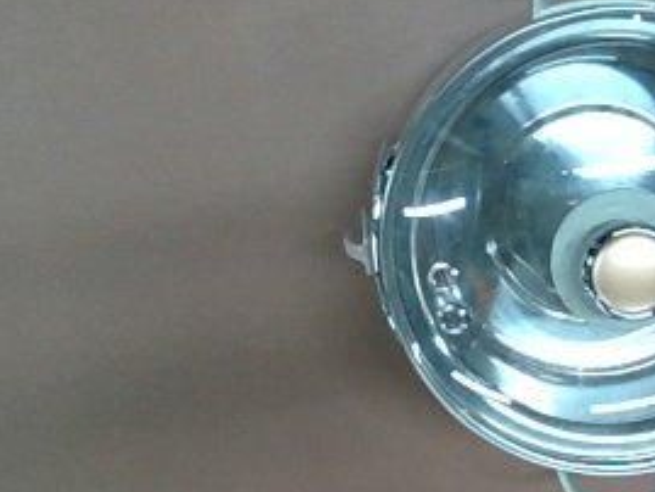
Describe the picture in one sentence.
A round, shiny pot with a clear lid and a gold-coloured knob is seen from above, partly cut off at the right, on a brownish-grey surface.

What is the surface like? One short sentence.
It is a plain, brownish-grey surface.

Which is at less depth: pixel column 536, row 354 or pixel column 118, row 169?
pixel column 536, row 354

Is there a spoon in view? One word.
No

From the camera's point of view, which is nearer: pixel column 249, row 239 or pixel column 648, row 434?
pixel column 648, row 434

Is the lidded steel pot at column 614, row 239 nearer the camera than pixel column 66, row 101, or is it the reverse?
the lidded steel pot at column 614, row 239

